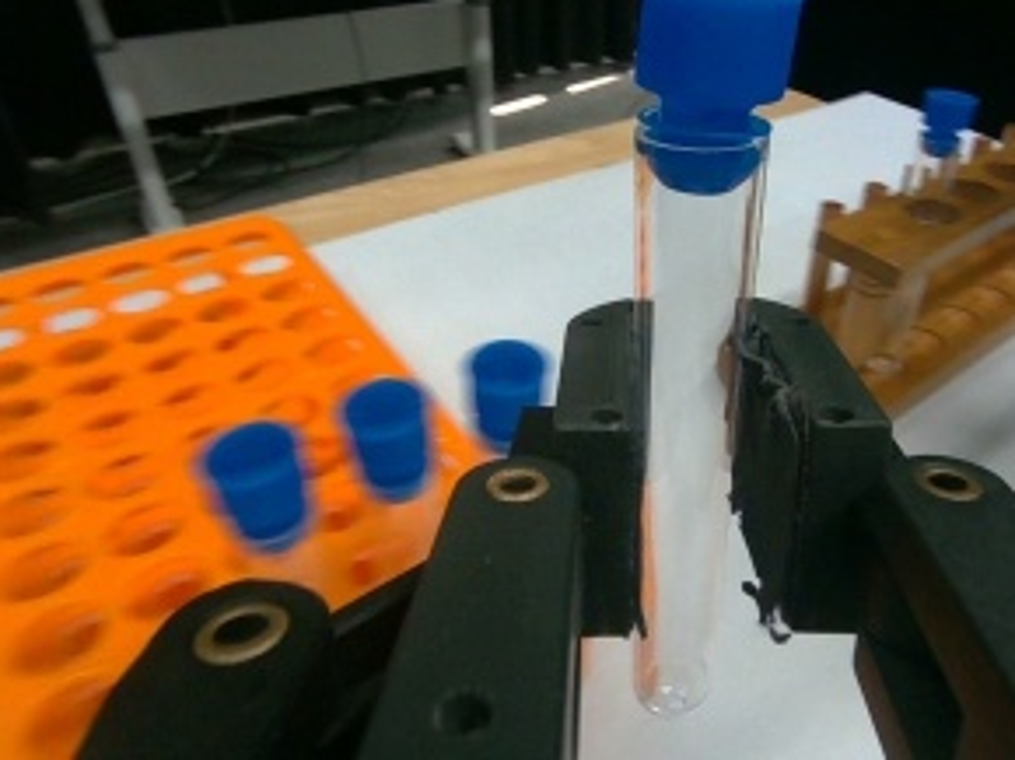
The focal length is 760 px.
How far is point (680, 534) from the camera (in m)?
0.090
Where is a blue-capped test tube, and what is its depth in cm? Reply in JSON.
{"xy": [715, 36], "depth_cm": 5.9}
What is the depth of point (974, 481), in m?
0.072
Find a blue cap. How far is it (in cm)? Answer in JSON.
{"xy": [253, 464], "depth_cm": 12.4}
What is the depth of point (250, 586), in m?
0.063
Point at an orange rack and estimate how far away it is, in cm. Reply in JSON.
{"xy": [113, 351], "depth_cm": 24.9}
